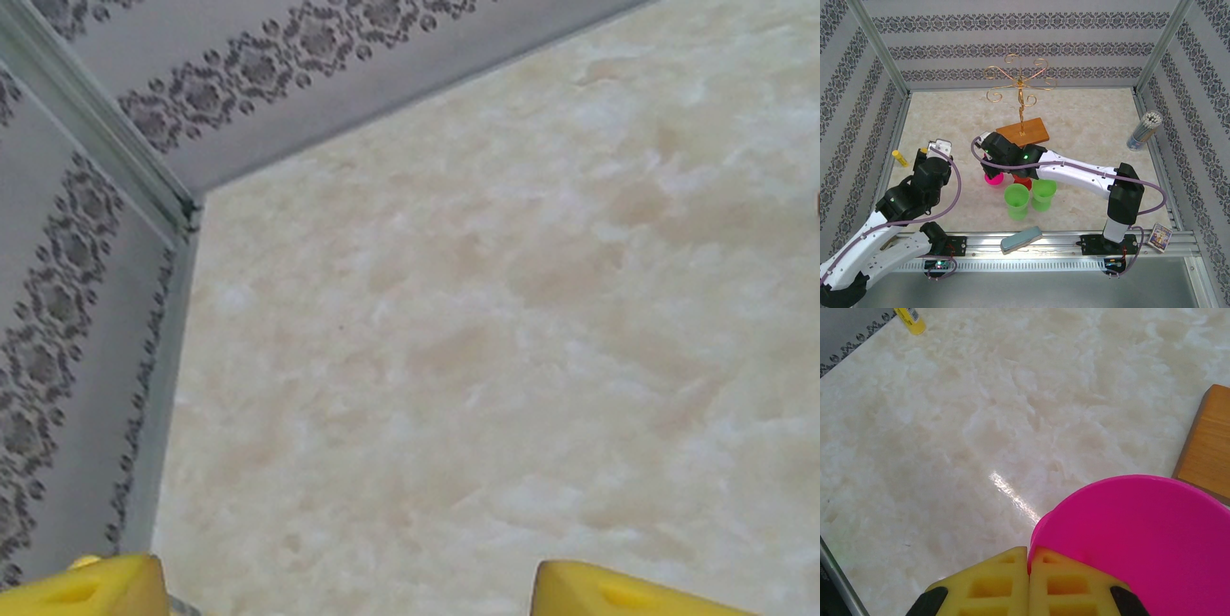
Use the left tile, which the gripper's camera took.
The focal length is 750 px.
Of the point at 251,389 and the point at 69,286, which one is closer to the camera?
the point at 251,389

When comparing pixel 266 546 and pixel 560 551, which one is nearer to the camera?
pixel 560 551

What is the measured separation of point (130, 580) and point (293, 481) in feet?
1.278

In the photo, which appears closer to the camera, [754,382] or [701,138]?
[754,382]

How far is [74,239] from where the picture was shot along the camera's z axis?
0.610m

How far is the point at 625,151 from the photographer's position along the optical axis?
0.514 metres

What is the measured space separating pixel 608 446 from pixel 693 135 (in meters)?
0.224

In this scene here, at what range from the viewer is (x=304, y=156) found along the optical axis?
2.200 ft

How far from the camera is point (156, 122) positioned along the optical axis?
2.240 feet

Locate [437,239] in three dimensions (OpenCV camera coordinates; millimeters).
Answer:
(19, -48, 536)

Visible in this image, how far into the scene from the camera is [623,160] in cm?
51.0

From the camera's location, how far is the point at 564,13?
2.095 ft

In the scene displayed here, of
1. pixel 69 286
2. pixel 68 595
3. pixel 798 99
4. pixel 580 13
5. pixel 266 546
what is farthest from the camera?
pixel 580 13

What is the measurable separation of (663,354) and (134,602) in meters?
0.373

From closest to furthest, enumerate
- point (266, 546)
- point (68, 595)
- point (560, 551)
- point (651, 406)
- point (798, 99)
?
1. point (68, 595)
2. point (560, 551)
3. point (651, 406)
4. point (266, 546)
5. point (798, 99)

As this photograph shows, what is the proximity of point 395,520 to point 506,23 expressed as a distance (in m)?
0.432

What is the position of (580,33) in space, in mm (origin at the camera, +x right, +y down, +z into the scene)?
(138, -225, 629)

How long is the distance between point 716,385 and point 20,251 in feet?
1.588

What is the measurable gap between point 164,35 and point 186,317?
0.793ft

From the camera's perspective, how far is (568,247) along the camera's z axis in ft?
1.585

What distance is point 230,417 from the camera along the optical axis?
1.685ft

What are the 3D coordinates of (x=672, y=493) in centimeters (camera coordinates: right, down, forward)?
(12.5, 8.9, 36.7)

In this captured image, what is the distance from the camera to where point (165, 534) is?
18.63 inches
